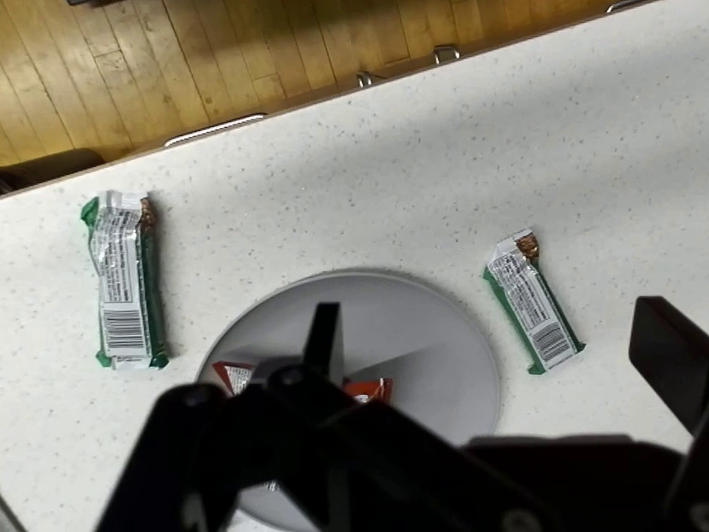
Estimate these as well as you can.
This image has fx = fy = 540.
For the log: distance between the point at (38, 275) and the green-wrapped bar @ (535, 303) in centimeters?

About 38.2 centimeters.

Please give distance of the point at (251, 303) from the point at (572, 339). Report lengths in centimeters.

Estimated: 27.2 centimeters.

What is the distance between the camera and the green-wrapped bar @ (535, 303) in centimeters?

About 43.7 centimeters.

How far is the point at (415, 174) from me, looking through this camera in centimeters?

Maybe 41.3 centimeters.

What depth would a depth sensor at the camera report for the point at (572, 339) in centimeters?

About 45.5 centimeters.

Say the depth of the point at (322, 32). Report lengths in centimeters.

Its depth is about 117.7 centimeters.

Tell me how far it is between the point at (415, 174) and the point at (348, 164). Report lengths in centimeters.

Around 5.2 centimeters.

